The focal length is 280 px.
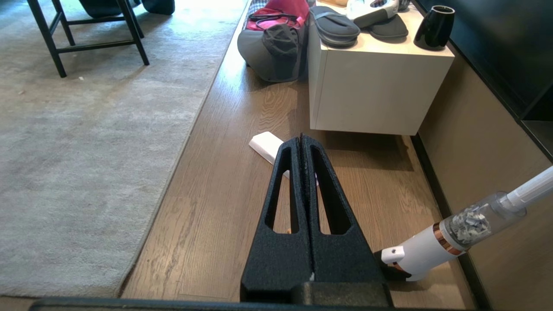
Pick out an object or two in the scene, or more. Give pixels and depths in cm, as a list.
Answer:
- floor (208,207): 88.7 cm

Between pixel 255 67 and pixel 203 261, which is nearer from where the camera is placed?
pixel 203 261

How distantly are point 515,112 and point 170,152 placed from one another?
3.445 ft

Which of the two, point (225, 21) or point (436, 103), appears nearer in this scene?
point (436, 103)

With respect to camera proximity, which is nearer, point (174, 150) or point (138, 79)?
point (174, 150)

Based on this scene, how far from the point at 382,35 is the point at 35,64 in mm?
1720

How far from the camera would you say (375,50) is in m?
0.799

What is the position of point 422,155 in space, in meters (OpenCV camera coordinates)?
(0.553, -0.005, 1.034)

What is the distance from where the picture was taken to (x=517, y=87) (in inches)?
25.65

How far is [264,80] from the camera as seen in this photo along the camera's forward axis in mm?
1433

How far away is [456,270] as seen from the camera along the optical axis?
774mm

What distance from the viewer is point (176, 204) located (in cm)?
89.2

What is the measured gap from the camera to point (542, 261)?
0.555 meters

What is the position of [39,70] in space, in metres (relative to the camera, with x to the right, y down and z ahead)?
(-1.220, -0.450, 1.421)

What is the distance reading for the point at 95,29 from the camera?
1784 mm

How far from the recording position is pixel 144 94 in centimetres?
130.1

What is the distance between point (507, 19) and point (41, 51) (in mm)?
2121

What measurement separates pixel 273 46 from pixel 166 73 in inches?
23.29
